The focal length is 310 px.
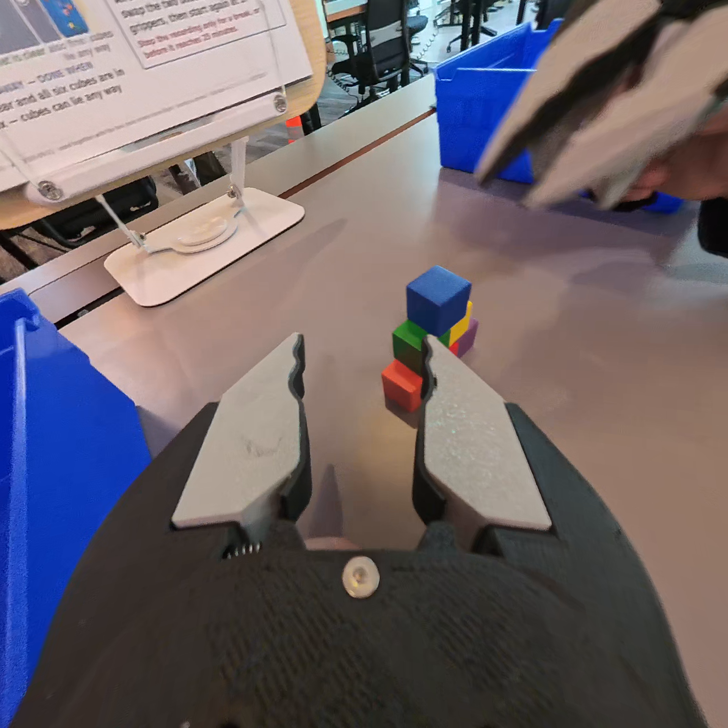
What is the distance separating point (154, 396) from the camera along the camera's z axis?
246mm

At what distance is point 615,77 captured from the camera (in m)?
0.14

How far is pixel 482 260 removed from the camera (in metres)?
0.29

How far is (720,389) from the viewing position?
185mm

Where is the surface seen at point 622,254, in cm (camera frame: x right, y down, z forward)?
(22.5, -9.5, 26.6)

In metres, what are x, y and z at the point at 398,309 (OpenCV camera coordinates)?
(0.030, -0.048, 0.267)

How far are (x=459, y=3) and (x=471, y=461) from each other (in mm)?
6423

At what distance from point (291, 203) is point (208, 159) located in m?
1.98

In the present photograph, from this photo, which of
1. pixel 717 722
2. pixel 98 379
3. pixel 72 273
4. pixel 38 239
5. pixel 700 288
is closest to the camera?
pixel 717 722

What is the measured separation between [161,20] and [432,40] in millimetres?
5835

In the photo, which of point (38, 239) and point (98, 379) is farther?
point (38, 239)

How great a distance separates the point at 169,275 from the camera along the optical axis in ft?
1.13

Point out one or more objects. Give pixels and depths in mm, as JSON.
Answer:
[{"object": "white stand", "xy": [204, 244], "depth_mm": 368}, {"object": "blue bin", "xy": [473, 118], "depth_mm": 348}, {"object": "grey table", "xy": [551, 354], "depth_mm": 217}, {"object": "blue cube", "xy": [438, 299], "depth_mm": 158}]

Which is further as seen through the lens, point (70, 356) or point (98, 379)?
point (98, 379)

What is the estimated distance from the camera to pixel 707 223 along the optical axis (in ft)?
0.67

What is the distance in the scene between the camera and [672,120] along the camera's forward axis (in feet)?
0.36

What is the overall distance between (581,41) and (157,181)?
3.72 metres

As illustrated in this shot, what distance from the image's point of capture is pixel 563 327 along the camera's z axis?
230 mm
